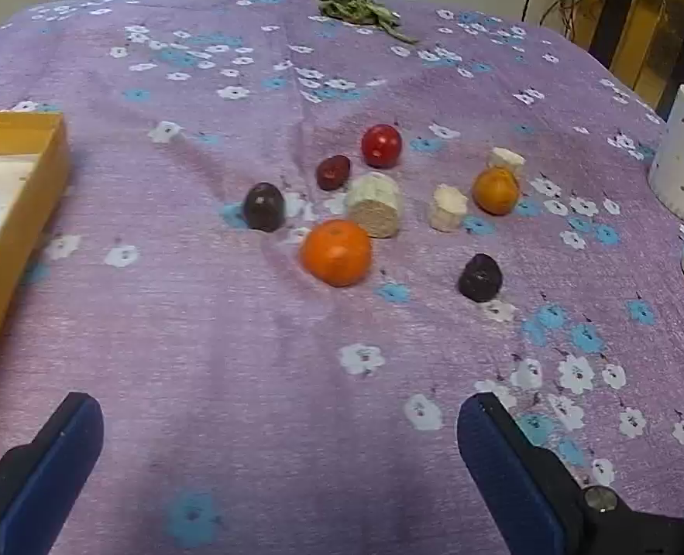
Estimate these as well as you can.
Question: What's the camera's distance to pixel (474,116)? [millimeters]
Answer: around 410 millimeters

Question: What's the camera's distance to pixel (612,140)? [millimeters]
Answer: around 443 millimeters

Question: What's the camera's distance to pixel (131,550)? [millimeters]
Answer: around 143 millimeters

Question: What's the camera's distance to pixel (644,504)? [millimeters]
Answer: around 181 millimeters

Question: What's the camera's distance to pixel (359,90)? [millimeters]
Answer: around 402 millimeters

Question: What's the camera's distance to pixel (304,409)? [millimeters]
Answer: around 197 millimeters

